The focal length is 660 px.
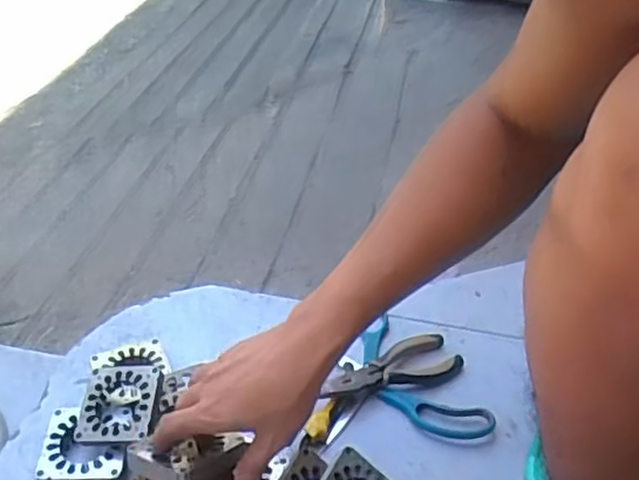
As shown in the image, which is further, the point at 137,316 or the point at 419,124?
the point at 419,124

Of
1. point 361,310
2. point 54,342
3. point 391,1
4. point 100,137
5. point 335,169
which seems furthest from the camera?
point 100,137

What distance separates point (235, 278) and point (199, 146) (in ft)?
2.271

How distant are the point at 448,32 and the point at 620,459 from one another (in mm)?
1518

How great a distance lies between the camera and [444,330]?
779mm

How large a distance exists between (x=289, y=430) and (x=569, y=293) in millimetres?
297

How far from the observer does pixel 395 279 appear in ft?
1.510

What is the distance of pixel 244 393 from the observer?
480mm

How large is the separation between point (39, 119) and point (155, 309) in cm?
177.9

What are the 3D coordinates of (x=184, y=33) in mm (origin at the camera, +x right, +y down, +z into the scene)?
(-569, -870, 2719)

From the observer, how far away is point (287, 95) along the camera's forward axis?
1.697m

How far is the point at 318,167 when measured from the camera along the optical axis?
1.379 m

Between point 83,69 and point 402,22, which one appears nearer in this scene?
point 402,22

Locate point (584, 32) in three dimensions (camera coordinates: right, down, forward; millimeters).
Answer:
(115, -90, 286)

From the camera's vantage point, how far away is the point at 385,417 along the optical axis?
2.195ft

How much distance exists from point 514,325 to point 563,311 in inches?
21.83

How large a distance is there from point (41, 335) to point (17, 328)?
9.0 centimetres

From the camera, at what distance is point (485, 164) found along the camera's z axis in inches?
17.31

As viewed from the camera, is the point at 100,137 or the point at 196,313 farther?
the point at 100,137

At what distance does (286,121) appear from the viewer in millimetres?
1608

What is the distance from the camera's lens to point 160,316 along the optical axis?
765mm

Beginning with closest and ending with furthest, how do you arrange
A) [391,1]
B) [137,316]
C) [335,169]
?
[137,316]
[335,169]
[391,1]

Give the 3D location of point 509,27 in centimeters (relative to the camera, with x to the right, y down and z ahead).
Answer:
(45.8, -51.5, 159.3)
